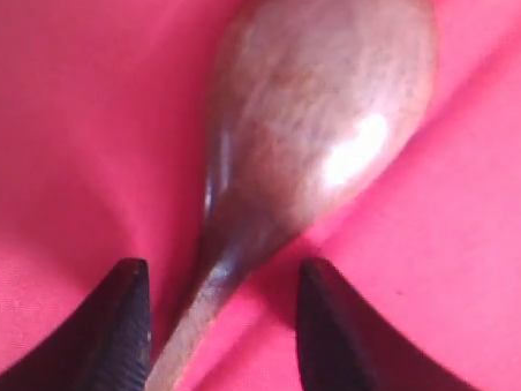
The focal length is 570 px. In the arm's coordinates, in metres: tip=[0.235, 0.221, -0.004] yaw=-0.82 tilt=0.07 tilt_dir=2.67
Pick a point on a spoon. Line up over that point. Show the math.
Spoon: pixel (322, 83)
Spot straight below the gripper: (219, 294)
Error right in the picture ≈ 0.017 m
Error up in the picture ≈ 0.049 m
Picture right, in the arm's axes = (cos(yaw), sin(yaw)) = (cos(-0.82), sin(-0.82)) = (0.682, -0.731)
Picture up, in the arm's axes = (-sin(yaw), cos(yaw)) = (0.731, 0.682)
Move = error right * picture right + error up * picture up = 0.017 * (0.682, -0.731) + 0.049 * (0.731, 0.682) = (0.047, 0.021) m
Goal = tip + move = (0.235, 0.221) + (0.047, 0.021) = (0.282, 0.242) m
Length of the move = sqrt(0.047^2 + 0.021^2) = 0.051 m
Lined up before moving (within 0.02 m)? 0.051 >= 0.02, so no
